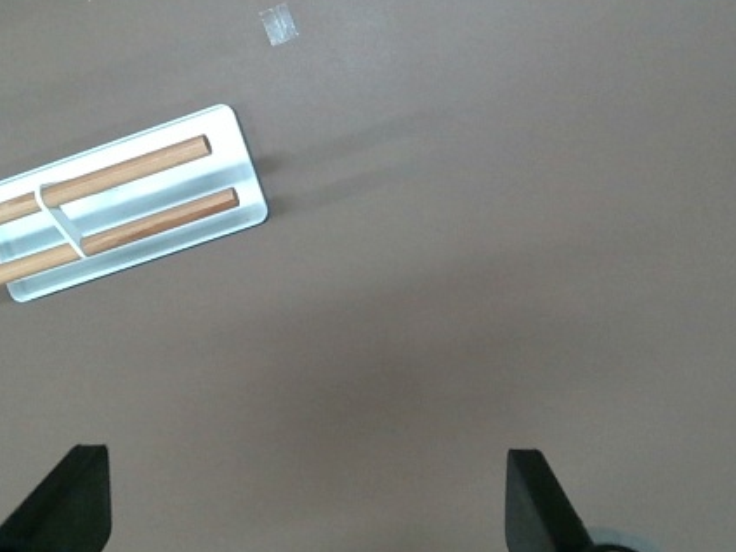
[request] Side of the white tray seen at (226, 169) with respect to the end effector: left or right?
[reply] left
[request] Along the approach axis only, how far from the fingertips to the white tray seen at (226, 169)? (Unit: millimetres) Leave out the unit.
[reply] 416
